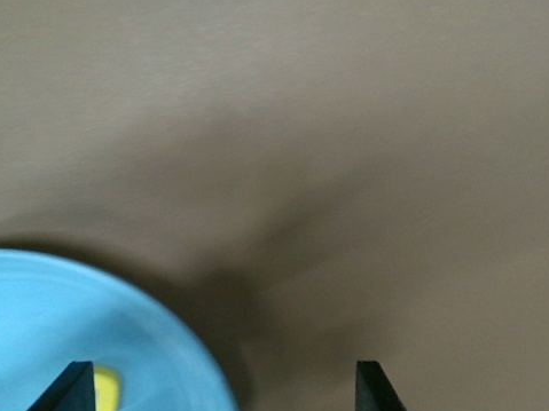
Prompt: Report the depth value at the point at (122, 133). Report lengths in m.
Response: 0.183 m

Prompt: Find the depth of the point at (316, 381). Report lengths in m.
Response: 0.216 m

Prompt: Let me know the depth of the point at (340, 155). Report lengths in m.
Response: 0.198 m

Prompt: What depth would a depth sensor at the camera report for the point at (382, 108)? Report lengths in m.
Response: 0.196 m

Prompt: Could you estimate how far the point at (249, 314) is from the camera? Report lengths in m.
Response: 0.205 m

